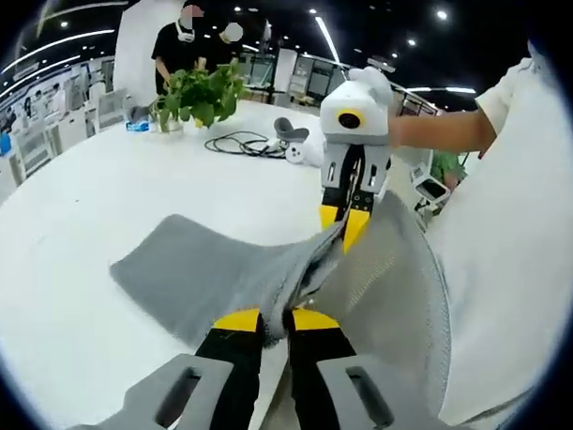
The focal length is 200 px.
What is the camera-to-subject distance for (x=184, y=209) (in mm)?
380

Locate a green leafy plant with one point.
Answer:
(198, 92)

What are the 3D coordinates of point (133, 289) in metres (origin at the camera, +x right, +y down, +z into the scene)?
(-0.232, 0.112, 0.221)

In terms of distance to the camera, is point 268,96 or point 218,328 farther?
point 268,96

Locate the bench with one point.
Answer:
[74, 207]

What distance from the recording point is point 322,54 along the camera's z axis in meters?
4.945

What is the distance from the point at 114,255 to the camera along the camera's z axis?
9.76 inches

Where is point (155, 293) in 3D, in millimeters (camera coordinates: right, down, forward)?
(-194, 115, 231)

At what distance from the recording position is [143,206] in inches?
14.04

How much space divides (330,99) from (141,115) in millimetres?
927

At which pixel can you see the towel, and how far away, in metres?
[224,272], 0.296 metres

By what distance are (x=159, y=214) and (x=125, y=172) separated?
258 millimetres

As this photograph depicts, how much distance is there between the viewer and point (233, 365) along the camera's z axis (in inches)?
2.10

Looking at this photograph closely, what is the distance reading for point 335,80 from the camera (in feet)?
18.091

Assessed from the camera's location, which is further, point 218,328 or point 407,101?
point 407,101

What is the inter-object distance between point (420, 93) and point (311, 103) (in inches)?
156.02

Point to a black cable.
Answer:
[238, 144]

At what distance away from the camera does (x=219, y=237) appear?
349 mm

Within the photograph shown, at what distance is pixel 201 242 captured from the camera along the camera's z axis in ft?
1.081

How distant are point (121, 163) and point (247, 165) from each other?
1.410ft

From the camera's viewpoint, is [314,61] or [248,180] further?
[314,61]
